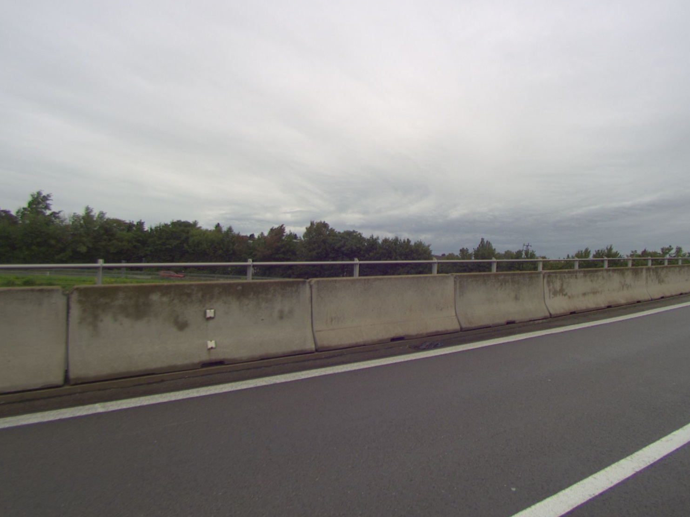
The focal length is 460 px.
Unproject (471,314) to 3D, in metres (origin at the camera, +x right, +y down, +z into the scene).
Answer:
(2.40, 1.00, 8.64)

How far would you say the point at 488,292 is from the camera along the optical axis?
9.00 m

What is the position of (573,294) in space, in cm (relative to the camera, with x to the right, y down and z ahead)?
(554, 82, 1092)

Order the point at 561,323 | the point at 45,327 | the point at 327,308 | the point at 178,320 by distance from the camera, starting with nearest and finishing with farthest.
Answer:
1. the point at 45,327
2. the point at 178,320
3. the point at 327,308
4. the point at 561,323

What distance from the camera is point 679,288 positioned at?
49.8ft

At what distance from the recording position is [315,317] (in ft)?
22.5

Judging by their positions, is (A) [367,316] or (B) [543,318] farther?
(B) [543,318]

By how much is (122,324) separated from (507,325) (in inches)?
269

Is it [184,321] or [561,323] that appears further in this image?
[561,323]

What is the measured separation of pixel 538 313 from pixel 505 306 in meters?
0.99

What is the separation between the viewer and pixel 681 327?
890cm

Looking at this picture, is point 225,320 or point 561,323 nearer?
point 225,320

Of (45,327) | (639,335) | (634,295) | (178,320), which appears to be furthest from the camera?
(634,295)

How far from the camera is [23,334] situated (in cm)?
504

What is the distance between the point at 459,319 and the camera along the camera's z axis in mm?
8358

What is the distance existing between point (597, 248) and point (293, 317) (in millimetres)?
79096

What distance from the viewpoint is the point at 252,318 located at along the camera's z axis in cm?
633

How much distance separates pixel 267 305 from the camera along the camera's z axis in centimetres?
646

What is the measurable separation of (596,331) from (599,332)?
181 millimetres

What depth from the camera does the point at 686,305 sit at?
12877 mm

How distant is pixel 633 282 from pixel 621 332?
18.9ft

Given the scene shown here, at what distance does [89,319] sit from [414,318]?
476 centimetres

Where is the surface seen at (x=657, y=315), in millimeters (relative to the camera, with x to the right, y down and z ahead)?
(7446, 1320, 10655)
